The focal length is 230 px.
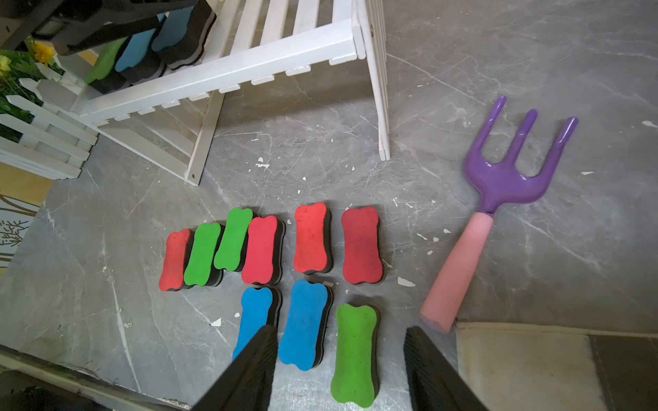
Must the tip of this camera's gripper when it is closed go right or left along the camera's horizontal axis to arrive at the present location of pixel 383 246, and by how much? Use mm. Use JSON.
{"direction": "right", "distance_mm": 49}

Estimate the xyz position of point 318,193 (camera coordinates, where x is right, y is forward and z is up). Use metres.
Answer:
(-0.020, 0.284, 0.016)

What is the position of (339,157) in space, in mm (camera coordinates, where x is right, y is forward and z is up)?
(5, 293, 59)

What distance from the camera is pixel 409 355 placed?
9.0 centimetres

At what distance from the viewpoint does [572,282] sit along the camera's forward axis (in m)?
0.187

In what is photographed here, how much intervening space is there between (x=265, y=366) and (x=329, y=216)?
0.597ft

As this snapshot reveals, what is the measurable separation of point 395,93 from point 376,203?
0.479 feet

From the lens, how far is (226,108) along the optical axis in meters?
0.396

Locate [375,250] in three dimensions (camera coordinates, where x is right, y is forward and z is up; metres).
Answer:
(0.039, 0.222, -0.038)

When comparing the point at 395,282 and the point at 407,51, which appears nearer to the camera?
the point at 395,282

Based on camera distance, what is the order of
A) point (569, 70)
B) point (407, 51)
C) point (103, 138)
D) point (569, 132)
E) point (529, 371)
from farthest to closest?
point (103, 138) > point (407, 51) > point (569, 70) > point (569, 132) > point (529, 371)

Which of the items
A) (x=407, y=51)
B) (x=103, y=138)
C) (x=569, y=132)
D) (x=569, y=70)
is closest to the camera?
(x=569, y=132)

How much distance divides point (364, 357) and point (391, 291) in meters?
0.059

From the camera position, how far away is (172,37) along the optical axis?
20.2 centimetres

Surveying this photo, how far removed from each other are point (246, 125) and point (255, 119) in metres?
0.017

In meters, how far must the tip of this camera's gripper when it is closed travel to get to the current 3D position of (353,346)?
0.120

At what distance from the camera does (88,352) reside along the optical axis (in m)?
0.302

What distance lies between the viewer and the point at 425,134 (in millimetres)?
270

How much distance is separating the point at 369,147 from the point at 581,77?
227 millimetres

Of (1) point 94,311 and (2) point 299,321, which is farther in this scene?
(1) point 94,311

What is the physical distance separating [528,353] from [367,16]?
251 millimetres

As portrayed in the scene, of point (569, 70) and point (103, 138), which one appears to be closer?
point (569, 70)

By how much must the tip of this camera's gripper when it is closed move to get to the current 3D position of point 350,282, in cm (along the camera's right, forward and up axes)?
(1.3, 12.5, -1.6)

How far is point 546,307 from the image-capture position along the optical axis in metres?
0.186

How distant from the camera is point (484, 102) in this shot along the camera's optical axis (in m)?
0.262

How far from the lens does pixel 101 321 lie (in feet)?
1.029

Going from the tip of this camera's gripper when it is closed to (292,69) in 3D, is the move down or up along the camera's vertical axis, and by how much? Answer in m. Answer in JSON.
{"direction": "up", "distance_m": 0.143}
